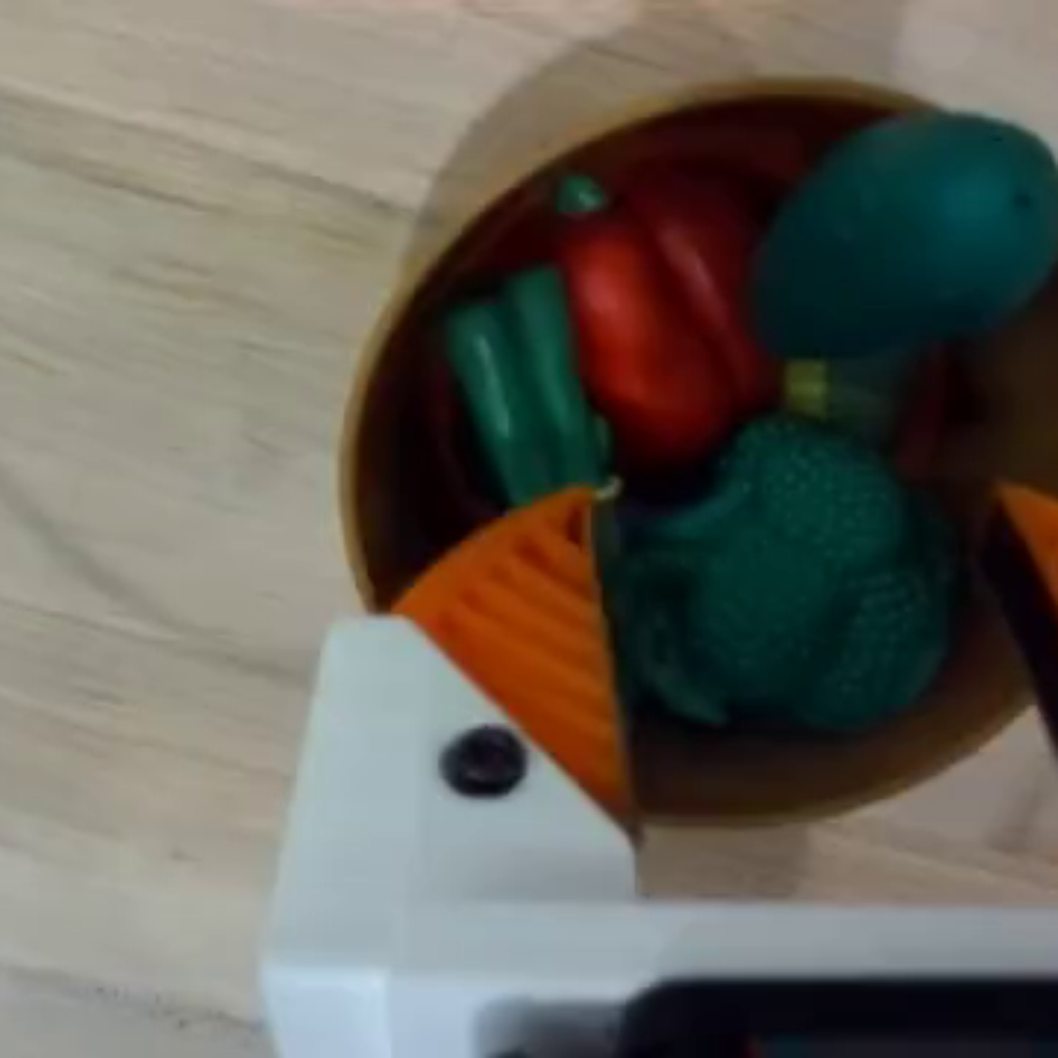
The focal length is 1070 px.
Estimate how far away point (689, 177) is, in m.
0.191
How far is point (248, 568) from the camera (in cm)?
29.2
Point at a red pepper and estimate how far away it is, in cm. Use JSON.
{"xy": [680, 371], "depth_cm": 19.2}
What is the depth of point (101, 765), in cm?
31.3
